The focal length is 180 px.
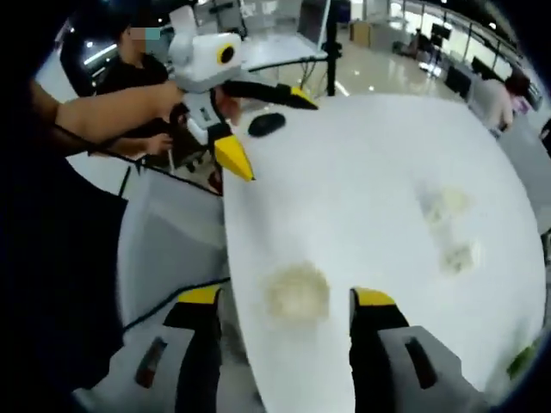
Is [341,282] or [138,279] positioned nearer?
[138,279]

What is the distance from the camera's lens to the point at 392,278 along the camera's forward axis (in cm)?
25.1

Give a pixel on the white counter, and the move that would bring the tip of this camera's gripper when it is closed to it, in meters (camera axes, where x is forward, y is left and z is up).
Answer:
(362, 172), offset (0.222, -0.149, 0.131)

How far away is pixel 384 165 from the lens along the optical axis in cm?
35.1

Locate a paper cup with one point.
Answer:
(297, 292)

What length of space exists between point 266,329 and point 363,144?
42.6 cm

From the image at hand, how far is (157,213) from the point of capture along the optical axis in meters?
0.230

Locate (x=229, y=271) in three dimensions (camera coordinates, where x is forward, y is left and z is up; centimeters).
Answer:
(31.9, 10.4, -11.7)

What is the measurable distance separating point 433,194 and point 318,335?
1.199 feet

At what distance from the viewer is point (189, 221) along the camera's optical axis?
28.3 cm

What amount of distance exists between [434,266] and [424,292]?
0.053 m

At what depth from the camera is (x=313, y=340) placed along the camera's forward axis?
0.225m

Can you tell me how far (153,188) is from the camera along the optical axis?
0.231 meters

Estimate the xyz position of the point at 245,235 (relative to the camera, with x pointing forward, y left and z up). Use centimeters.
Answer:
(31.9, 6.9, -4.7)

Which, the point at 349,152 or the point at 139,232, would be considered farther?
the point at 349,152

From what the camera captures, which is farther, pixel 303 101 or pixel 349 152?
pixel 349 152

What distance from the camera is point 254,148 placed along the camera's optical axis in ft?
1.363

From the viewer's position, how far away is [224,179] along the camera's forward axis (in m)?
0.386

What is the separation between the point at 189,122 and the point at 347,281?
0.304m
